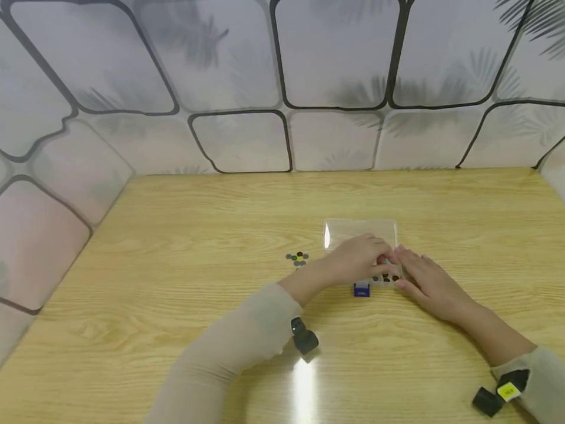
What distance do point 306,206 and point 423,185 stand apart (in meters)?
0.27

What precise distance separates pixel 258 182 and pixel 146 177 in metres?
0.28

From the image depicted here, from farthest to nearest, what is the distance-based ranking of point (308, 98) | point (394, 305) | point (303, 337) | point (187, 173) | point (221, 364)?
point (187, 173)
point (308, 98)
point (394, 305)
point (303, 337)
point (221, 364)

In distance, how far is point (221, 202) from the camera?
649 millimetres

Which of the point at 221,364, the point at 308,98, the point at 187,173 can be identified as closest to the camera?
the point at 221,364

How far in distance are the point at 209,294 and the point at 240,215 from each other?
0.19 m

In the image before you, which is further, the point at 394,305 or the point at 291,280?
the point at 394,305

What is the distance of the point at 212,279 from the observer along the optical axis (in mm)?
518

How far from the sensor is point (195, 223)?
0.61 metres

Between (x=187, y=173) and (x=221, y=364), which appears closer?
(x=221, y=364)

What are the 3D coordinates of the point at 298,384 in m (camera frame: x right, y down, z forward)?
(0.023, 0.264, 0.390)

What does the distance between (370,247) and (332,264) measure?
0.228 feet

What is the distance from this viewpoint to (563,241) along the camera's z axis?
18.54 inches

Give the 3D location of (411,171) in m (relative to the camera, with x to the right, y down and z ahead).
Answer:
(0.311, -0.108, 0.650)

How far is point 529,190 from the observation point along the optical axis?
0.57 metres

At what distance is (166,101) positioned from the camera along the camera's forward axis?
54.0cm

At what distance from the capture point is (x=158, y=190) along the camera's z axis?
2.271ft

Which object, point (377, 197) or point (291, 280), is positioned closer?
point (291, 280)

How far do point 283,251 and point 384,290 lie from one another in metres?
0.20

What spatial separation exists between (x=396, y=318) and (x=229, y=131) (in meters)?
0.50

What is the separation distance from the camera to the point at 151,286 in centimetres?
52.1

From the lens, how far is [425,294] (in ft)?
1.37

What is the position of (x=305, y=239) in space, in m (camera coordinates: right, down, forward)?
(0.046, 0.059, 0.553)
